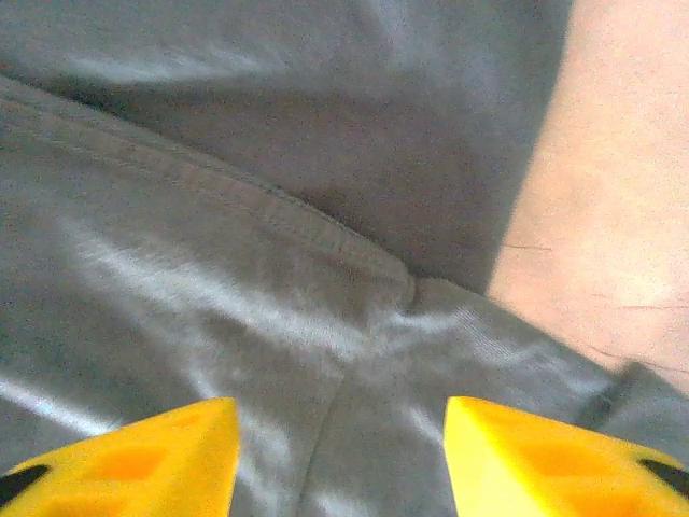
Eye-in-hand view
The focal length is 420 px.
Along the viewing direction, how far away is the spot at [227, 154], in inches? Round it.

approximately 5 in

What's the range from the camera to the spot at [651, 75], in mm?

approximately 123 mm

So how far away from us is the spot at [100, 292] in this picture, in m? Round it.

approximately 0.12 m

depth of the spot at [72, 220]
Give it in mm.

approximately 119 mm

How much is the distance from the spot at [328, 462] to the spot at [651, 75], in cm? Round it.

approximately 15 cm

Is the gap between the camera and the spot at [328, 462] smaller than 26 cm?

yep

